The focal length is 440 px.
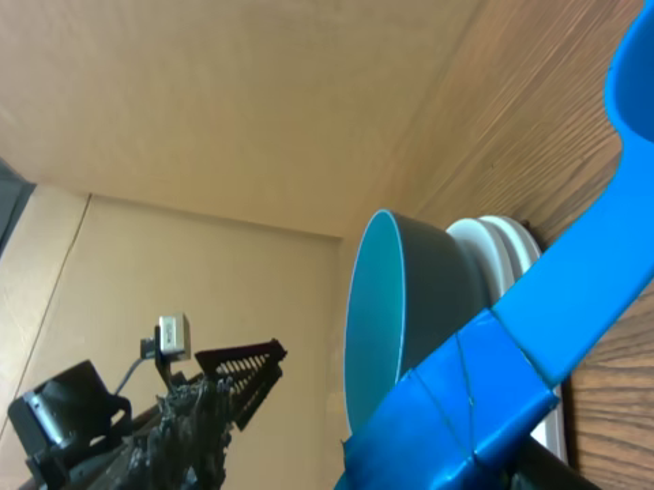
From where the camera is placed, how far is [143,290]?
44.18 inches

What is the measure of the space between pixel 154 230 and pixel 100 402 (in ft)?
2.788

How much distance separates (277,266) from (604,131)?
0.985m

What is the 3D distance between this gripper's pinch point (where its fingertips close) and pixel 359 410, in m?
0.273

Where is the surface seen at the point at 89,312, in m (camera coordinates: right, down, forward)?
(-0.576, 0.164, 1.090)

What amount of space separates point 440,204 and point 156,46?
44.7 cm

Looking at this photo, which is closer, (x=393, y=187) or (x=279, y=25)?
(x=279, y=25)

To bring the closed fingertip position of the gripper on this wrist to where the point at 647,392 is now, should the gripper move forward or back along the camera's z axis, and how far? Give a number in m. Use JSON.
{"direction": "forward", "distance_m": 0.099}

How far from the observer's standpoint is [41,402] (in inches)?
14.54

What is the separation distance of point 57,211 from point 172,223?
30.2 centimetres

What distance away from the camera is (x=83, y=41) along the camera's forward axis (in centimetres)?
62.5

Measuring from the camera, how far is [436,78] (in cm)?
56.8

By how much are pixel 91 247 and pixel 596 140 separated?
1.190 metres

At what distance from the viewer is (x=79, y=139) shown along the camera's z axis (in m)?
0.898

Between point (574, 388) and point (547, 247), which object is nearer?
point (574, 388)

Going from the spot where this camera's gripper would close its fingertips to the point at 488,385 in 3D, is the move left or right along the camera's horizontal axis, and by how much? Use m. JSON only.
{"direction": "right", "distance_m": 0.024}

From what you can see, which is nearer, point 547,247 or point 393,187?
point 547,247

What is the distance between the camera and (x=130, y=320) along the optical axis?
1096 millimetres

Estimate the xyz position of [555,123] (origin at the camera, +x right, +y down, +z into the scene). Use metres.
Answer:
(0.152, -0.081, 0.287)

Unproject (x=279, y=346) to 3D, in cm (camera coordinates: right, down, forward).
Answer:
(-4.6, 10.1, 44.1)

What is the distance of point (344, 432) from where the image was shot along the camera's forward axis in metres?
0.725

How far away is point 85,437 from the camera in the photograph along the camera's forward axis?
1.234ft

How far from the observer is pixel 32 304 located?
3.595 ft

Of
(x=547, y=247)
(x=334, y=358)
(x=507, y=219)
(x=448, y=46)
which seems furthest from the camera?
(x=334, y=358)

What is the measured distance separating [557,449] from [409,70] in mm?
471

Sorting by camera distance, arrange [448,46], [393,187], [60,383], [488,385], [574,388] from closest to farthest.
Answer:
[488,385] < [574,388] < [60,383] < [448,46] < [393,187]

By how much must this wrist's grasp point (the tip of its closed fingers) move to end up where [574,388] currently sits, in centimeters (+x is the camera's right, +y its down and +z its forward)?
(13.4, 4.5, 14.4)
